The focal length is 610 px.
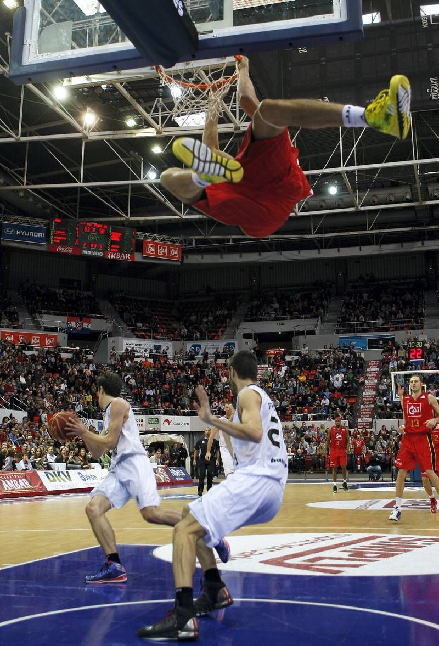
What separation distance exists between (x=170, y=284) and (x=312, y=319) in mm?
10797

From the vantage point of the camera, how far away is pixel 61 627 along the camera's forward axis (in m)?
3.80

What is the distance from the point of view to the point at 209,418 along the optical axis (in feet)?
12.2

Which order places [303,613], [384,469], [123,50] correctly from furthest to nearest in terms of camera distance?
[384,469]
[123,50]
[303,613]

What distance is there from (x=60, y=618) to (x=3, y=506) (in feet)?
30.9

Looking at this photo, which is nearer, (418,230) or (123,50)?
(123,50)

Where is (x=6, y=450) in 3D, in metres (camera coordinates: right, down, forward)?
(-5.66, 3.40, 16.14)

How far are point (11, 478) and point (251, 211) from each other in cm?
1278

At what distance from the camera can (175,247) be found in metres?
32.2

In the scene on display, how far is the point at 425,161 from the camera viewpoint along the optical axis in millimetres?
21062

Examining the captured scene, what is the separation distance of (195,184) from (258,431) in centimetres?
178

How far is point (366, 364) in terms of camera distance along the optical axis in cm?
3145

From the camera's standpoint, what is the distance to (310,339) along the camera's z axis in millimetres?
35188

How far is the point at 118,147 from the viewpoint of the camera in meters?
27.4

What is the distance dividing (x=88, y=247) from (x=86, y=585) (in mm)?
25025

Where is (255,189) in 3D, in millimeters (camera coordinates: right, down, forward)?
(277, -1013, 4613)

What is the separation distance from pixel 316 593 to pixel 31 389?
22.2m

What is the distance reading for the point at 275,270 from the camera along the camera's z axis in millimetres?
41562

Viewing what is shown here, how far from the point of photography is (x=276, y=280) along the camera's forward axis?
136ft

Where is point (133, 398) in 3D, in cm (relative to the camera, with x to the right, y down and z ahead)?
(-421, 368, 2975)

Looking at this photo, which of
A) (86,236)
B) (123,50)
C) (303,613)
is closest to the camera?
(303,613)

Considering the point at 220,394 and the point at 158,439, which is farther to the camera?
the point at 220,394

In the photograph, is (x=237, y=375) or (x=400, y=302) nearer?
(x=237, y=375)
